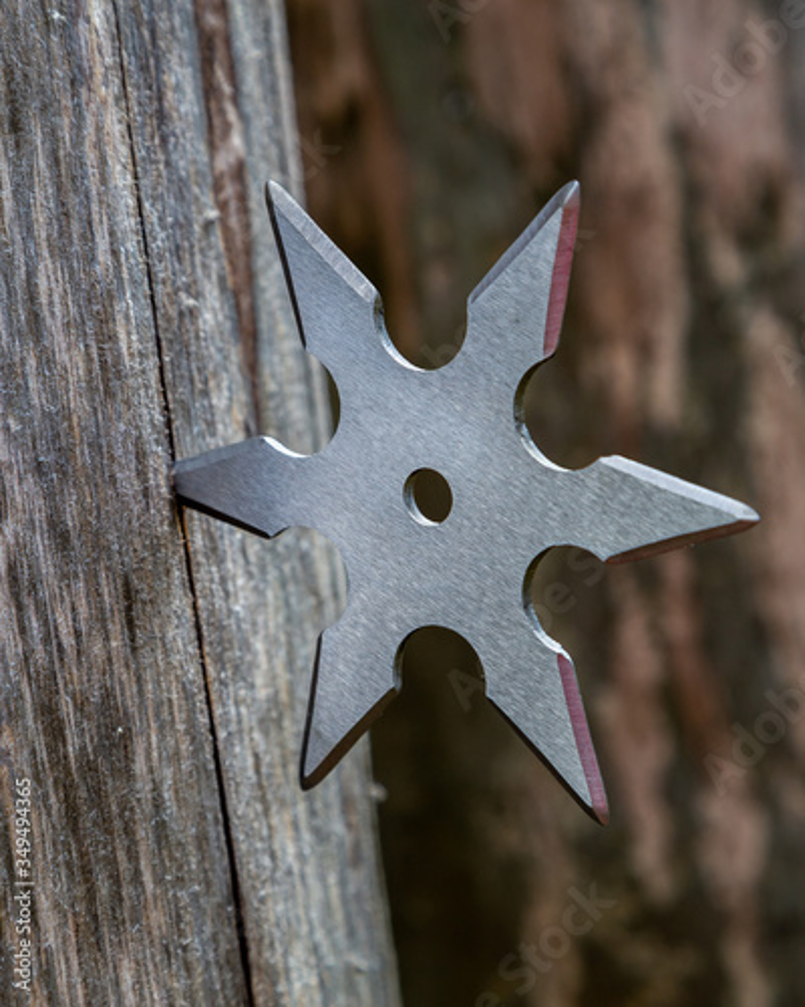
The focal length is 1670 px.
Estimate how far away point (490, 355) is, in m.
0.23
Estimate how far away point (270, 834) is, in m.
0.28
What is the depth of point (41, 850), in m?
0.22
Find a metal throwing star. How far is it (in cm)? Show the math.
Position in the image: (477, 480)
Edge pixels: (272, 184), (598, 818)
Size in pixels = √((598 − 272)² + (818 − 184)²) = 713 px
Physical size ≈ 10.0 cm
Depth = focal length × physical size ÷ size in pixels = 1670 × 10.0 ÷ 713 = 23.4 cm
